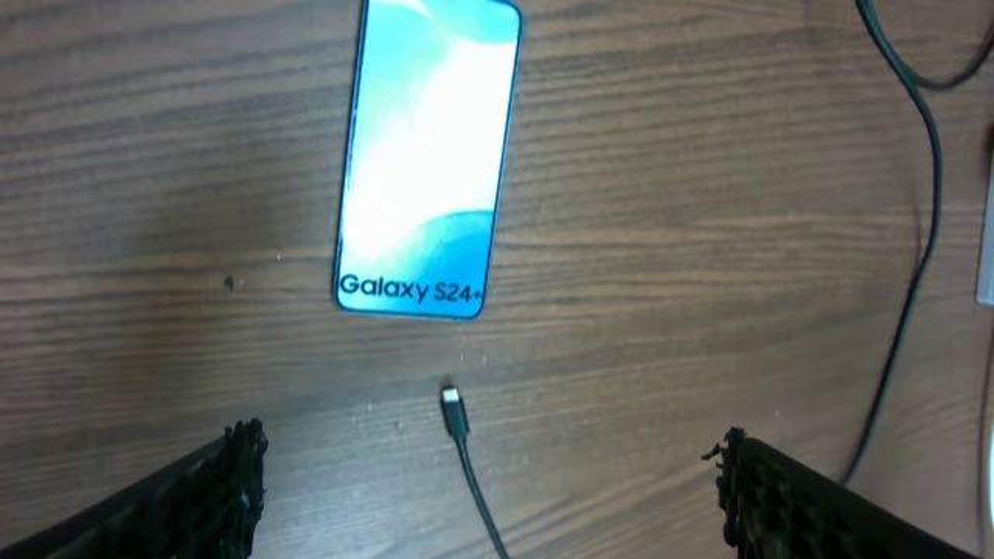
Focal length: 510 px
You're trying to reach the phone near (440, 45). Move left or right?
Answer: Left
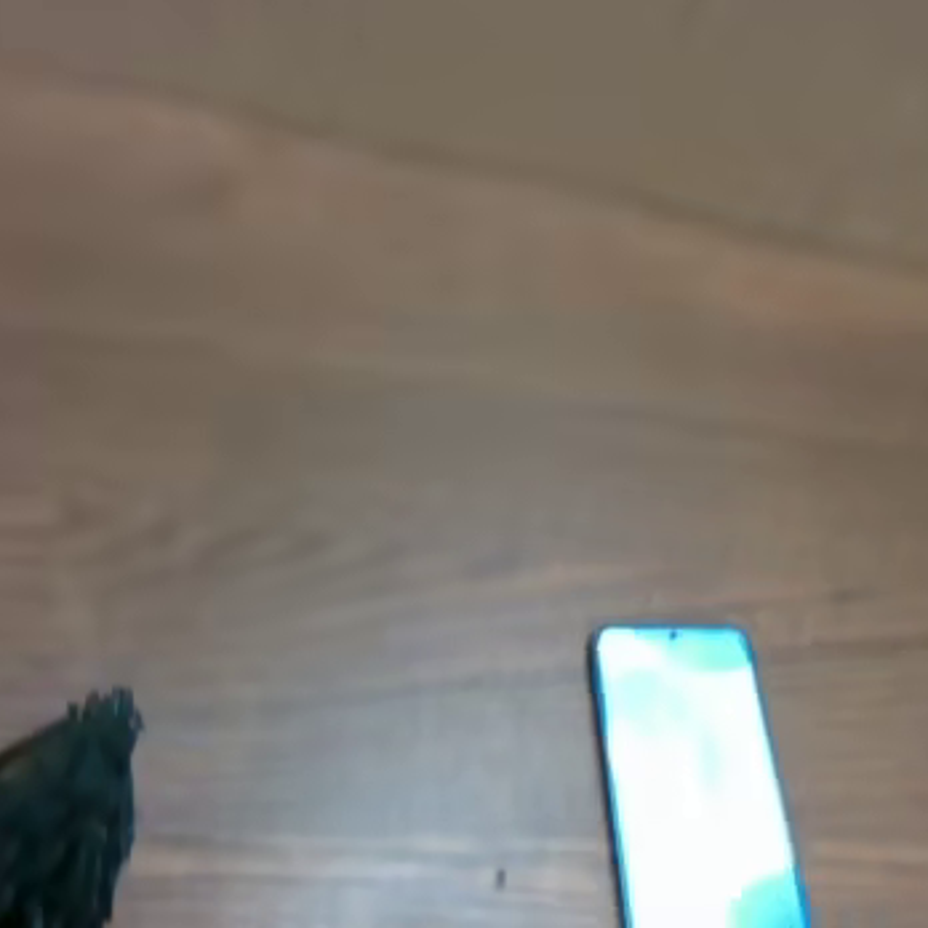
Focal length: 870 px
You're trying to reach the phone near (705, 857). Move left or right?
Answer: Right
